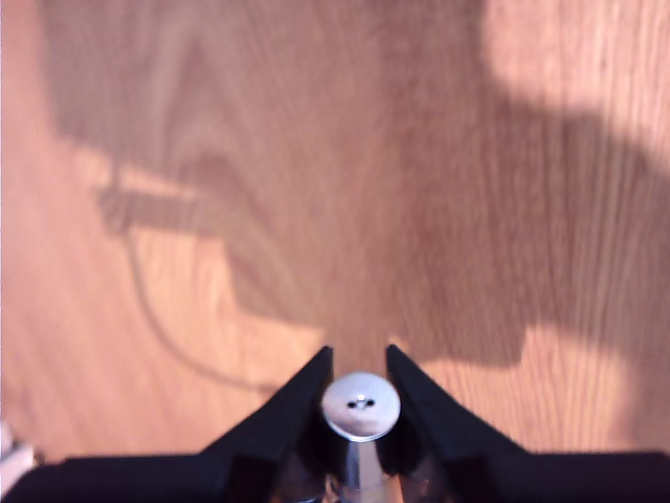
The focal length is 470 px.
Where along the depth axis is the point at (113, 132), counting from the camera? Round it.
16 cm
is the point at (242, 211) nearer to camera compared to the metallic laser pointer seen at (360, 406)
no
Do you think the point at (335, 337) or the point at (617, 124) is closer to the camera?
the point at (617, 124)
